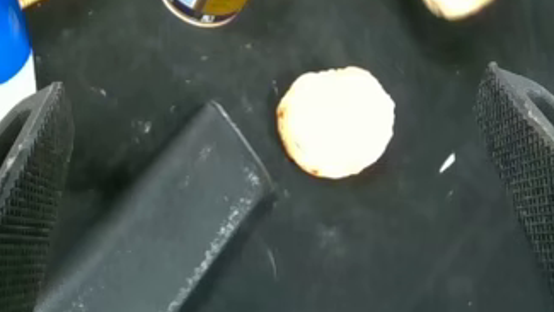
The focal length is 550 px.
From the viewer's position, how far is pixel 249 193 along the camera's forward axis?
330 millimetres

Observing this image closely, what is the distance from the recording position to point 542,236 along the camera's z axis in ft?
0.351

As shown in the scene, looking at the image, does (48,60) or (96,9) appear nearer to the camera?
(48,60)

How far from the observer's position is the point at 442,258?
0.406m

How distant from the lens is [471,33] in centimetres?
50.2

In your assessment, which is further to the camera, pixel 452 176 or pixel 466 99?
pixel 466 99

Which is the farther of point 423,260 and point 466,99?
point 466,99

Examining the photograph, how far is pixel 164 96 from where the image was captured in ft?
1.175

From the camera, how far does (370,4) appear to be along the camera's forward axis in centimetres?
46.5

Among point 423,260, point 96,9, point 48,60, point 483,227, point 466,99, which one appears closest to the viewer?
point 48,60

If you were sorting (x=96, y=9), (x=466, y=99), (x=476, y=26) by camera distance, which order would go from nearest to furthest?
(x=96, y=9) → (x=466, y=99) → (x=476, y=26)

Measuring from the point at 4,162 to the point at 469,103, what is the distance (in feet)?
1.430

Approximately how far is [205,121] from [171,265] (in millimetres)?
84

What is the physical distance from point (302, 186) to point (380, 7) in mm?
185

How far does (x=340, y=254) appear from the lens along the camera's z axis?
0.374 m

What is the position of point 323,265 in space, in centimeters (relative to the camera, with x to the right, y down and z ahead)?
(2.9, 7.0, 36.6)

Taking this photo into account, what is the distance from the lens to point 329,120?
14.18 inches

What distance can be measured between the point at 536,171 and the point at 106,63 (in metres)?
0.297

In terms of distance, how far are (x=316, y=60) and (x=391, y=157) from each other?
0.092m

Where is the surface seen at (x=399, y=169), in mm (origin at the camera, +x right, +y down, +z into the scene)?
(90, 9, 418)

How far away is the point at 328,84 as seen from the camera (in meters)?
0.367

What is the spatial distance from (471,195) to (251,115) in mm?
184

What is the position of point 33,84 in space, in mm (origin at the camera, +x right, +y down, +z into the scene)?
(-98, -29, 213)
